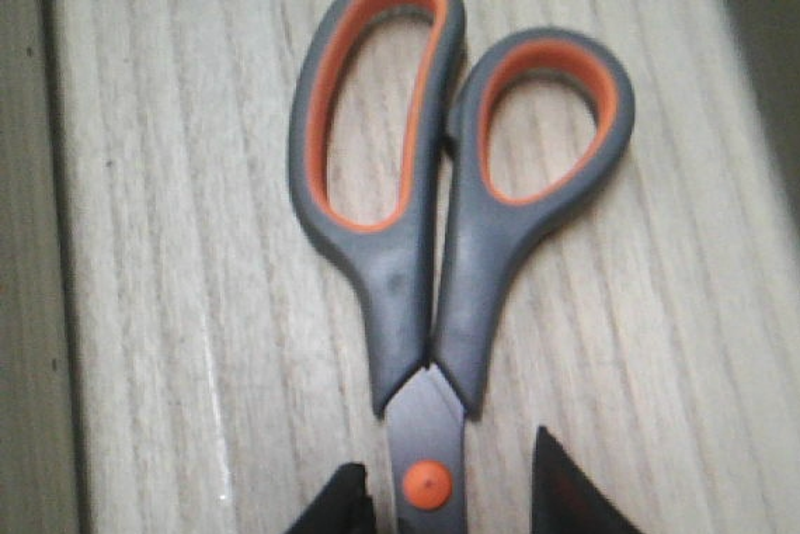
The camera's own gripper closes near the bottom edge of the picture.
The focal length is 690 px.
I want to know how far the scissors near (428, 364) is from the camera. No need to be exact. Somewhere near 6 inches.
Is the orange pivot rivet near (428, 478) at a distance of less than 0.57 inches from the tips of the gripper fingers? Answer yes or no. no
